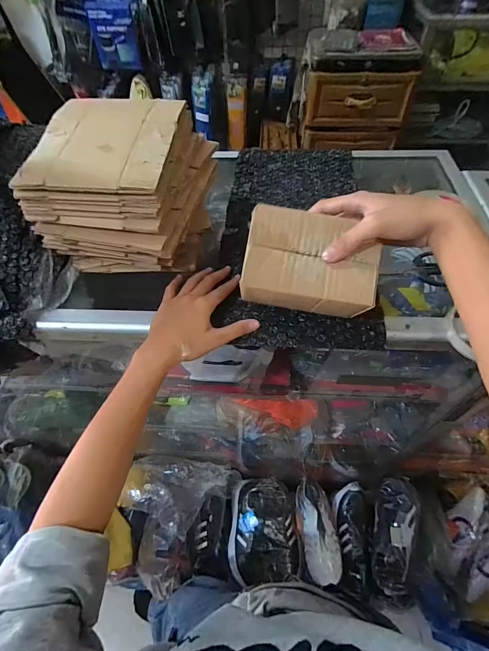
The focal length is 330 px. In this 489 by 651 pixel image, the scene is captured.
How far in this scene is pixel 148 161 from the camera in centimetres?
37.7

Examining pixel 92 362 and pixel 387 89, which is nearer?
pixel 92 362

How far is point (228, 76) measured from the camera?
62.23 inches

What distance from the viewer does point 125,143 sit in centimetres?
38.6

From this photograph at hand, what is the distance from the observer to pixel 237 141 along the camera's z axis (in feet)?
5.79

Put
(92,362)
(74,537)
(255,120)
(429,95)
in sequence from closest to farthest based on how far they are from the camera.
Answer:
1. (74,537)
2. (92,362)
3. (429,95)
4. (255,120)

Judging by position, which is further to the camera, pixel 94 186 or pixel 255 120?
pixel 255 120

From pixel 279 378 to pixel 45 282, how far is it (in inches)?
14.18

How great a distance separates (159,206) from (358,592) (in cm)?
103.5

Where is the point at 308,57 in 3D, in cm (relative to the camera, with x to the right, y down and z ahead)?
(26.2, -109.8, 136.7)

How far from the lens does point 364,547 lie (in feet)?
2.99

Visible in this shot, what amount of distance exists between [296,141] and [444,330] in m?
1.64

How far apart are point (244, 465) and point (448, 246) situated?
2.994ft

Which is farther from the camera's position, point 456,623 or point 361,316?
point 456,623

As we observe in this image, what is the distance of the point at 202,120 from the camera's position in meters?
1.63

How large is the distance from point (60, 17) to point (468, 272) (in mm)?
1905

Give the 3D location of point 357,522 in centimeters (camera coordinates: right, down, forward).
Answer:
(32.0, 55.9, 94.5)

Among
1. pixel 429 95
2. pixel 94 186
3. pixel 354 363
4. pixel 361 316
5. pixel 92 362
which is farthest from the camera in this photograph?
pixel 429 95

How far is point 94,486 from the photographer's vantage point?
1.055ft

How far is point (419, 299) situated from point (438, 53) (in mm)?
1519

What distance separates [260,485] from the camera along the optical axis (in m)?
0.98

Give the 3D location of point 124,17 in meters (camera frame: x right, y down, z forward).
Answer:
(-0.494, -1.267, 1.374)

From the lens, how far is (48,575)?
264 millimetres
